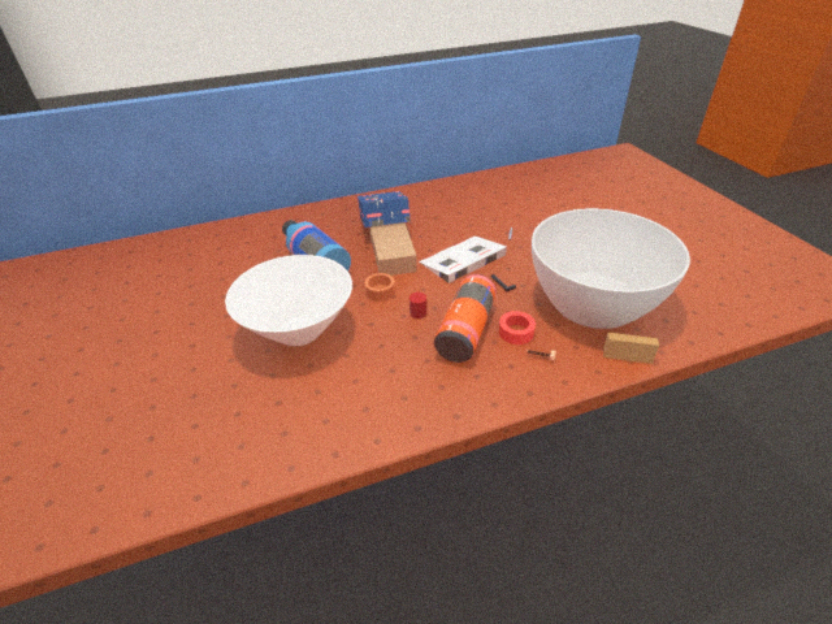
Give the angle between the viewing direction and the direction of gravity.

50 deg

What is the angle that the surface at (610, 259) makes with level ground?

60 deg

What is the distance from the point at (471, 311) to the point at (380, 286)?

7.2 in

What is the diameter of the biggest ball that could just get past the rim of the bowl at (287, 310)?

6.2 in

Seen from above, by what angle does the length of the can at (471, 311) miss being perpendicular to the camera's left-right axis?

21 deg

